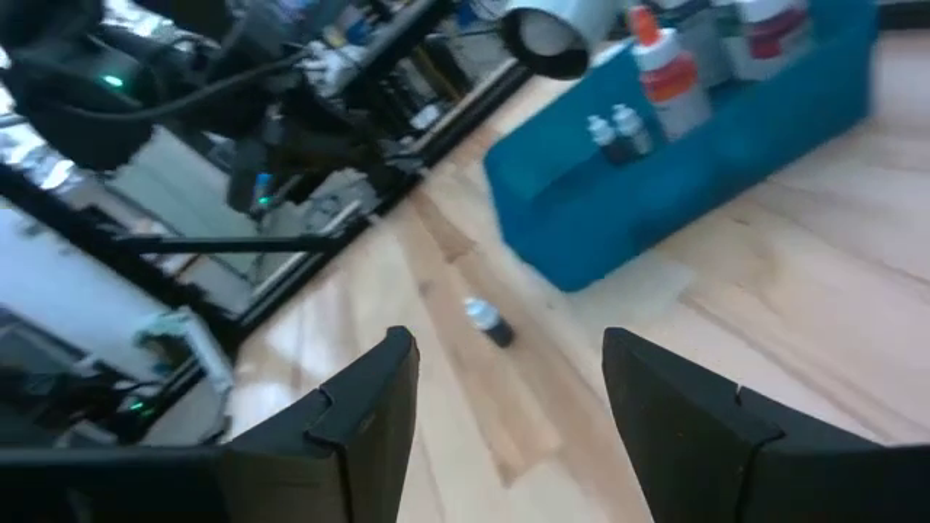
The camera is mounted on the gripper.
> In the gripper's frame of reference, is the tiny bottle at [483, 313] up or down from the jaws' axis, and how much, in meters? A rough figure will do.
down 0.10 metres
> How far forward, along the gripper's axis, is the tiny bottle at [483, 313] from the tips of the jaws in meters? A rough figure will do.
0.22 metres
